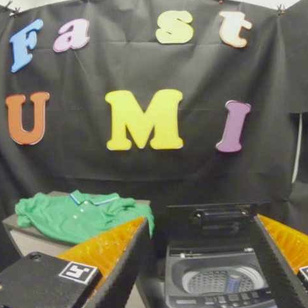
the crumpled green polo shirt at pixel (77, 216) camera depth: 52.4 cm
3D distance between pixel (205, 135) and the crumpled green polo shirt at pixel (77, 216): 69.5 cm
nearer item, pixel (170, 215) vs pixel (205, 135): pixel (170, 215)
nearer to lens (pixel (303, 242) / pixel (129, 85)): pixel (303, 242)
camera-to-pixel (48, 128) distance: 97.2 cm
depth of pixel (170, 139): 95.1 cm
